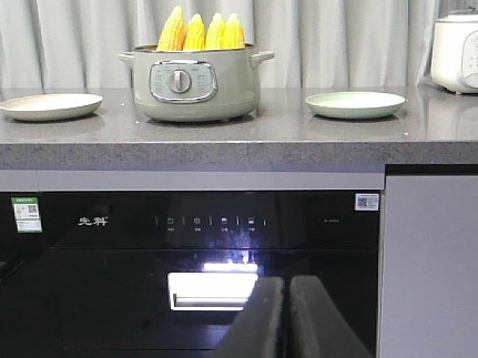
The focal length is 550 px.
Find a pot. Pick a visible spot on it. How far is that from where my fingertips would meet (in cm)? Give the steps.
Where the fingertips would meet: at (289, 319), depth ≈ 12.0 cm
Pot: at (203, 85), depth ≈ 97.6 cm
Ahead = object depth − fingertip depth = 97.6 − 12.0 = 85.6 cm
Right of the fingertips ≈ -15.1 cm
Down from the fingertips ≈ -20.0 cm
Total distance = √(ahead² + right² + down²) = √(85.6² + (-15.1)² + (-20.0)²) = 89.2 cm
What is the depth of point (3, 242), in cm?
98.9
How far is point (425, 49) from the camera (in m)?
1.450
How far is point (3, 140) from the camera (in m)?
0.936
